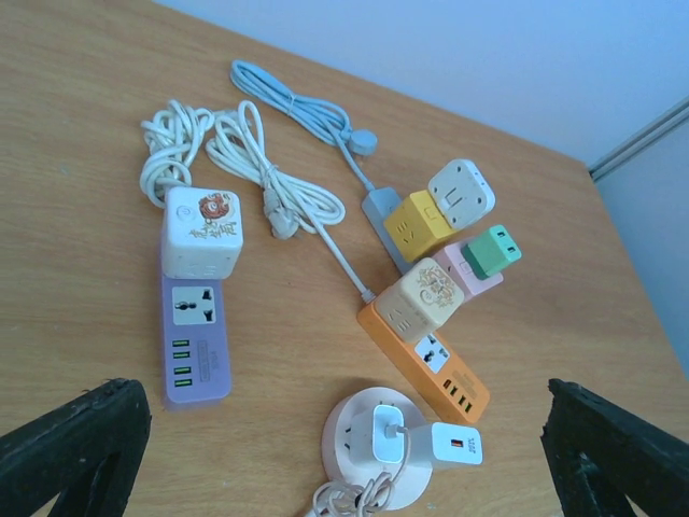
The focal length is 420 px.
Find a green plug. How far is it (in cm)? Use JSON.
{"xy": [491, 252], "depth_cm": 41.6}
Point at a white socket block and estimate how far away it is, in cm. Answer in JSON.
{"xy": [201, 236], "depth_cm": 31.8}
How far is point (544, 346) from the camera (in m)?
0.563
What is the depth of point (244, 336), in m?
0.390
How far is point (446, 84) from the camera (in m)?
0.712
